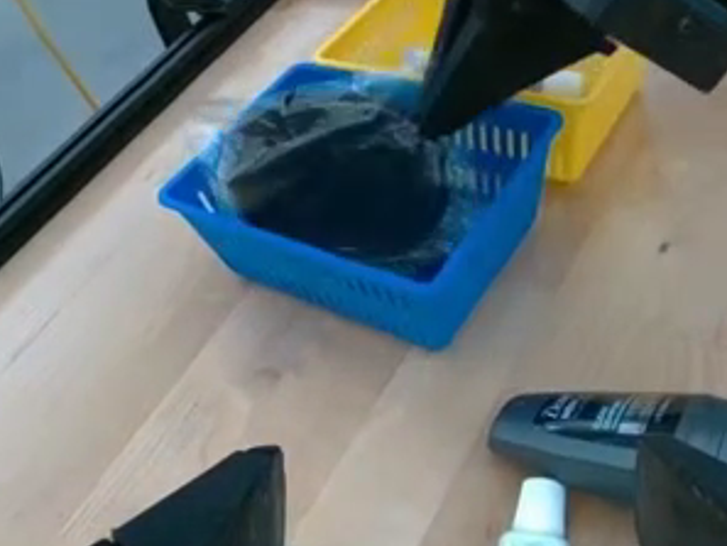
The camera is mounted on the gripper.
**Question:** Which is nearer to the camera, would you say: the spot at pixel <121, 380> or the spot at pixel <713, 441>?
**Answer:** Pretty sure it's the spot at pixel <713, 441>.

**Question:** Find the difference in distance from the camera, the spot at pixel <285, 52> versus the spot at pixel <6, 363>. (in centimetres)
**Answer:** Around 14.7 centimetres, I think.

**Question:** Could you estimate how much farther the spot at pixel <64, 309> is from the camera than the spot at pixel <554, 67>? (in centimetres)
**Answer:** Roughly 12.6 centimetres farther from the camera.

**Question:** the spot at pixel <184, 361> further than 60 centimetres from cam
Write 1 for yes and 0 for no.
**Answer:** 0

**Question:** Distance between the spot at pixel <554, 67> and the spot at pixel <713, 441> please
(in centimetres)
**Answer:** roughly 14.8 centimetres

